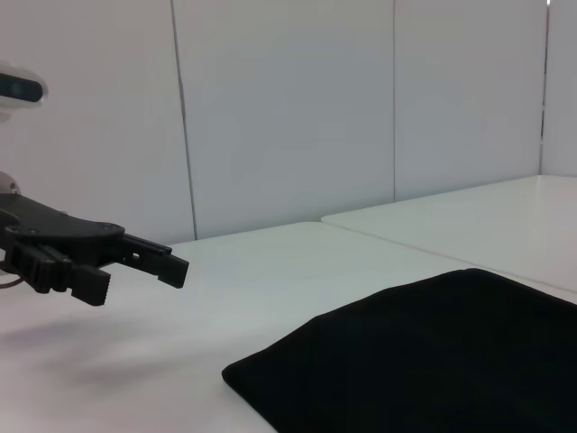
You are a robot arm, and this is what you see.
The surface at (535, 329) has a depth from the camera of 17 inches.
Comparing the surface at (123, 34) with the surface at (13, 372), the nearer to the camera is the surface at (13, 372).
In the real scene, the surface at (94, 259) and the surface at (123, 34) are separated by 17 inches, point to point.
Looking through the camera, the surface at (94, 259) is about 16 inches away.
